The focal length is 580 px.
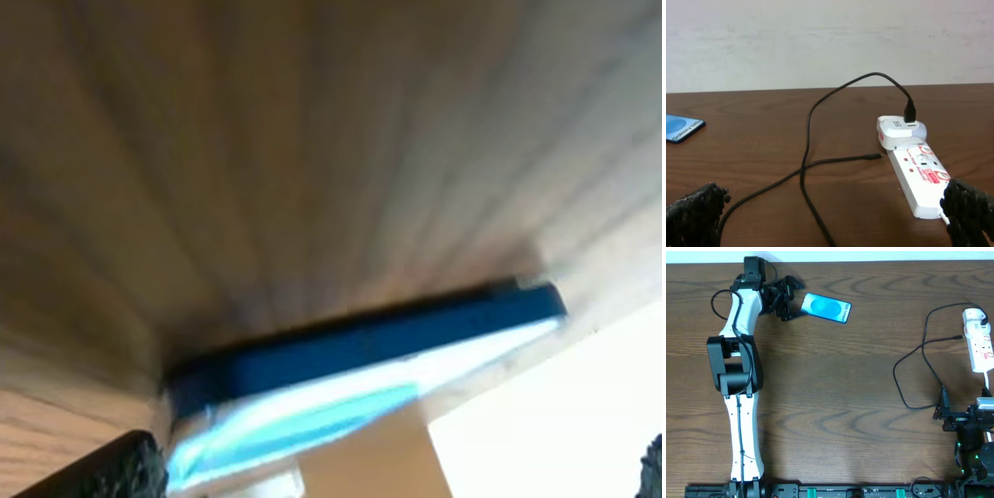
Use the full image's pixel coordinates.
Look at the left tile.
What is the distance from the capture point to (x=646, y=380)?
306 millimetres

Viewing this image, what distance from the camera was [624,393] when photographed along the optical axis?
0.33 metres

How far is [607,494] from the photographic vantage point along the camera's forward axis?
0.39 meters

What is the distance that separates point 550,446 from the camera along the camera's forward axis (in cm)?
46.7

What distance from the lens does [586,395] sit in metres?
0.38

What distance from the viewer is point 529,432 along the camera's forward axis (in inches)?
19.93

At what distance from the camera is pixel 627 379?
32.5 centimetres

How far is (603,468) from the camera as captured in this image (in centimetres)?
38.6

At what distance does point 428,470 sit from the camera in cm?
96.3
